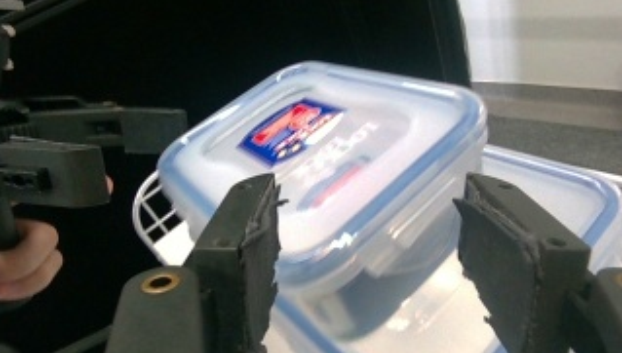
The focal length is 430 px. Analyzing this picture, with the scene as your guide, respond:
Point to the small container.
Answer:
(332,166)

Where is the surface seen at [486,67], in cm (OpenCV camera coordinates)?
(75.9, -47.2, 179.4)

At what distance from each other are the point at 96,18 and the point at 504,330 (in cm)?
112.9

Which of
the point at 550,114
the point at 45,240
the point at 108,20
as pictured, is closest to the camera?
the point at 45,240

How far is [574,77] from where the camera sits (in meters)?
1.533

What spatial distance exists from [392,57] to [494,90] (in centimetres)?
63.6

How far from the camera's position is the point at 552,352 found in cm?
7.3

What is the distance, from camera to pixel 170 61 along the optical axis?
114.0 cm

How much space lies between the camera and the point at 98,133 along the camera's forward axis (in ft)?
0.786

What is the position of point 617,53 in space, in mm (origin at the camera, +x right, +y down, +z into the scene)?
(1040, -418, 1380)

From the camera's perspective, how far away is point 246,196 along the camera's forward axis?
9.5 centimetres

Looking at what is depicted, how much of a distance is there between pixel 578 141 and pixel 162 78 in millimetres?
1406

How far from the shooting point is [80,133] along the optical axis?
23.6 centimetres

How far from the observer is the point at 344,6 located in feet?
4.605

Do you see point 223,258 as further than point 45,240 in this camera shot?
No

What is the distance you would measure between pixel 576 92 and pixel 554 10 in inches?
12.62

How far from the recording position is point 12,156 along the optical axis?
17.6 centimetres

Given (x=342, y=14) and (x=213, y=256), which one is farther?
(x=342, y=14)
